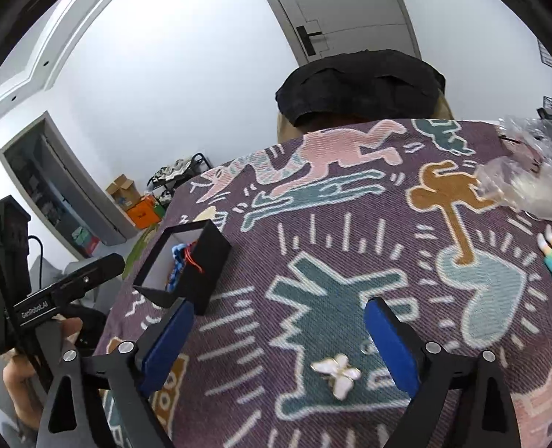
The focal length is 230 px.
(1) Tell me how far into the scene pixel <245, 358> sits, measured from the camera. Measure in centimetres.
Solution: It's roughly 19.6 cm from the lens.
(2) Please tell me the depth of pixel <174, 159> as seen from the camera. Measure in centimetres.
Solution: Somewhere near 191.9 cm.
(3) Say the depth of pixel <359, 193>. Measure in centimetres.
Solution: 29.8 cm or so.
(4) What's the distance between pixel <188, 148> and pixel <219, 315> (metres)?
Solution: 1.904 m or so.
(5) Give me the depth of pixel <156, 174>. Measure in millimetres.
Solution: Close to 1840 mm.
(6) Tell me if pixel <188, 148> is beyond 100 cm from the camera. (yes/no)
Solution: yes
